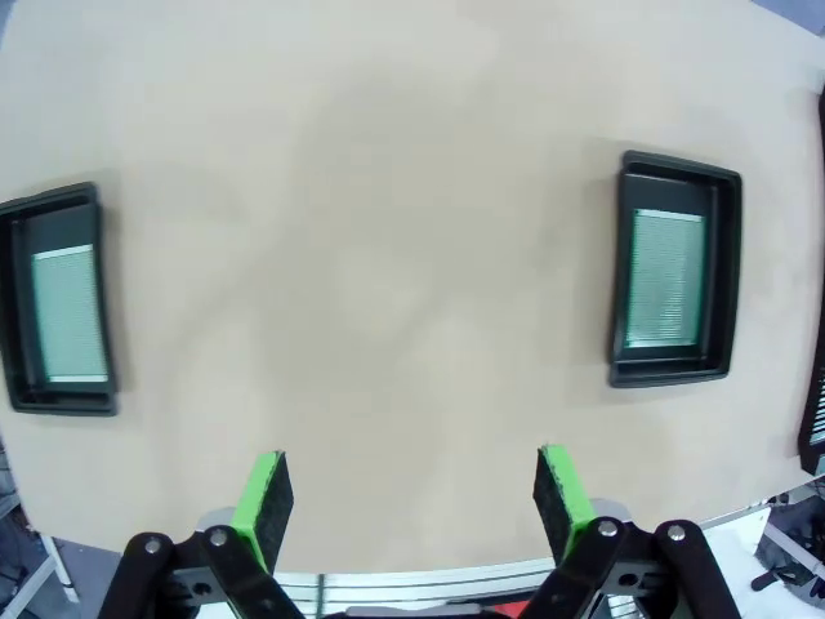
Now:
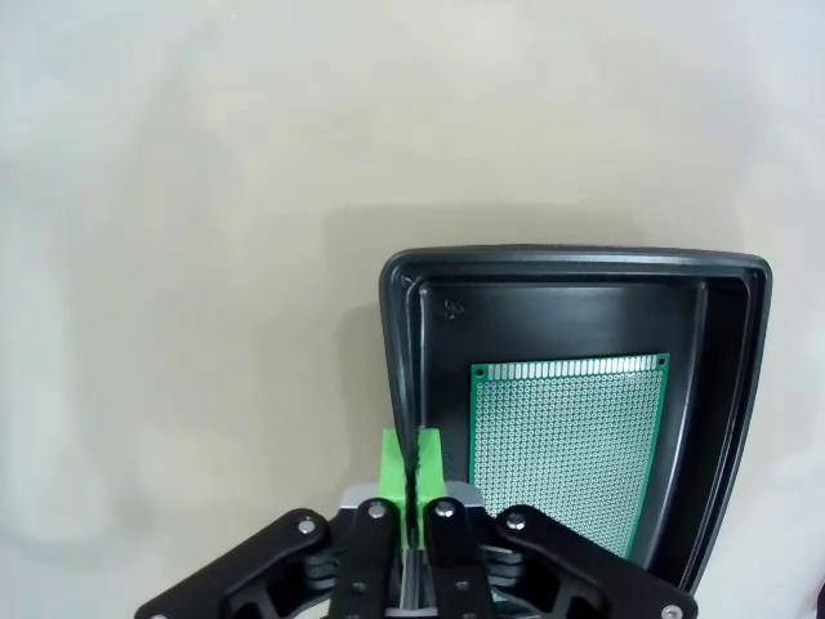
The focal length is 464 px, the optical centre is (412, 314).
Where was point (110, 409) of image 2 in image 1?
[460, 211]
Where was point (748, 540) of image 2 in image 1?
[748, 350]
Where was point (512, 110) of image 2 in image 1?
[647, 113]
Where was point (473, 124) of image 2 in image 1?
[634, 115]
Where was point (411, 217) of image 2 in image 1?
[613, 145]
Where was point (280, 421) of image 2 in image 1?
[554, 223]
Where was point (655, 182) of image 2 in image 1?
[695, 149]
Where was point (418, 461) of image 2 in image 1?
[632, 223]
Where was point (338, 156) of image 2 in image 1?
[589, 116]
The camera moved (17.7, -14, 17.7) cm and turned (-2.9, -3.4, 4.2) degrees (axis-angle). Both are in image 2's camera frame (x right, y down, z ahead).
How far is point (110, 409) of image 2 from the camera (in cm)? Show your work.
Match in image 1: (460, 211)
Lens distortion: too large to triangulate
Depth ≈ 16.3 cm
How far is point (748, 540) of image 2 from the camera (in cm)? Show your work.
Match in image 1: (748, 350)
Lens distortion: too large to triangulate
Depth ≈ 19.3 cm
